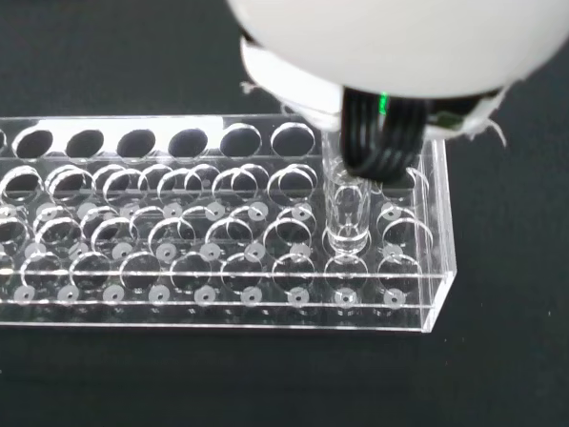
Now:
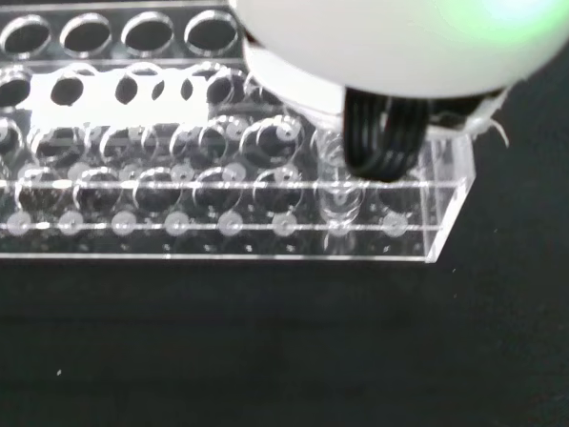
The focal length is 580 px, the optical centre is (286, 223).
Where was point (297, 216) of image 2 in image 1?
[310, 292]
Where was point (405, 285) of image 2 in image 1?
[403, 353]
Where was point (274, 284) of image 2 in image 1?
[288, 351]
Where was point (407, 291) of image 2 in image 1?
[405, 358]
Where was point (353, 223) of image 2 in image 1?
[358, 302]
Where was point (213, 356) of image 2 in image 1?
[235, 416]
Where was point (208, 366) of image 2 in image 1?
[231, 424]
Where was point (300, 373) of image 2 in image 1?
out of view
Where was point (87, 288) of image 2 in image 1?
[126, 352]
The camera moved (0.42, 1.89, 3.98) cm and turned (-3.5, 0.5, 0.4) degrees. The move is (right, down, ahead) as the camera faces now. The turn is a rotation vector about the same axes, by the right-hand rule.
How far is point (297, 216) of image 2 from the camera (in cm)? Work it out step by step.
Match in image 1: (310, 292)
Lens distortion: small
With the camera's turn undone = (310, 292) rotated by (3.5, -0.5, -0.4) degrees = (305, 256)
Parallax in y = 256 - 216 = 40 px
Pixels from centre = 256 - 223 = 33 px
Depth = (focal length * move down - pixels from centre * move ahead) / parallax = (580 * 1.89 - 33 * 3.98) / 40 = (1096.2 - 131.34) / 40 = 964.86 / 40 = 24.1 cm
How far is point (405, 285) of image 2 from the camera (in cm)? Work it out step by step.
Match in image 1: (403, 353)
Lens distortion: small
With the camera's turn undone = (403, 353) rotated by (3.5, -0.5, -0.4) degrees = (397, 315)
Parallax in y = 315 - 285 = 30 px
Pixels from centre = 315 - 223 = 92 px
Depth = (focal length * move down - pixels from centre * move ahead) / parallax = (580 * 1.89 - 92 * 3.98) / 30 = (1096.2 - 366.16) / 30 = 730.04 / 30 = 24.3 cm
